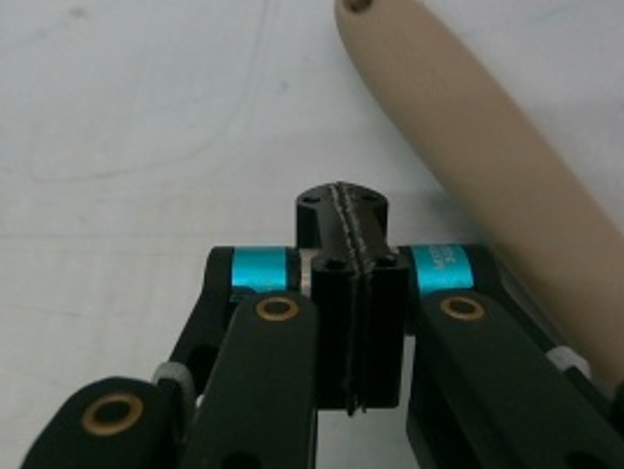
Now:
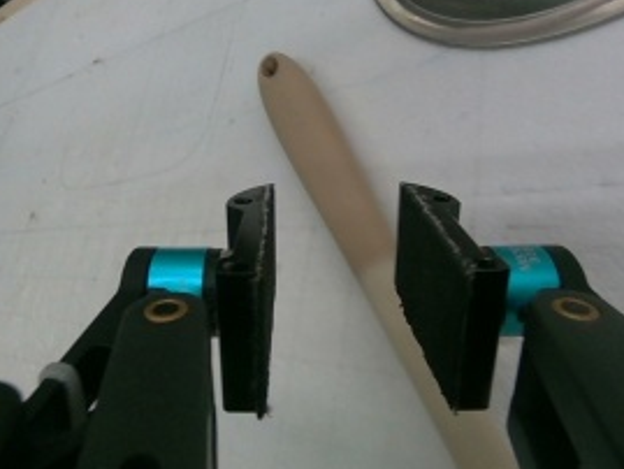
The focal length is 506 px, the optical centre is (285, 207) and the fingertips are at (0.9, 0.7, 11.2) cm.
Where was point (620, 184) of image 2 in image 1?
out of view
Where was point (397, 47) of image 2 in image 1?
out of view
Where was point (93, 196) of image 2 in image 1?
[74, 193]
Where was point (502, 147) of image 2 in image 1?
out of view
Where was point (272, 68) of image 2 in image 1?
[359, 0]
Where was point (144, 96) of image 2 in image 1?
[144, 54]
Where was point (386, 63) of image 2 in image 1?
out of view
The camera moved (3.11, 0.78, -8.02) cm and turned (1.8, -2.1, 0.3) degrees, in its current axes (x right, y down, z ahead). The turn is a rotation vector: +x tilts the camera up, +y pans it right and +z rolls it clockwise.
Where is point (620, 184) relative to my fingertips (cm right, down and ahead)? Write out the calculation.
In image 1: out of view, so can't triangulate
Depth by eye: about 13.2 cm
Right of the camera = (x - centre x) * depth / focal length = (620 - 285) * 13.2 / 506 = 8.7 cm
Down from the camera = (y - centre y) * depth / focal length = (184 - 207) * 13.2 / 506 = -0.6 cm
From the fingertips = (right, down, depth) - fingertips = (8.7, -0.6, 13.2) - (0.9, 0.7, 11.2) = (7.8, -1.3, 2.0) cm
Between the fingers? no
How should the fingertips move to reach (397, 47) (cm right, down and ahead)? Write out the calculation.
In image 1: out of view, so can't triangulate
Depth by eye: about 19.5 cm
Right of the camera = (x - centre x) * depth / focal length = (397 - 285) * 19.5 / 506 = 4.3 cm
Down from the camera = (y - centre y) * depth / focal length = (47 - 207) * 19.5 / 506 = -6.2 cm
From the fingertips = (right, down, depth) - fingertips = (4.3, -6.2, 19.5) - (0.9, 0.7, 11.2) = (3.4, -6.9, 8.3) cm
Between the fingers? no
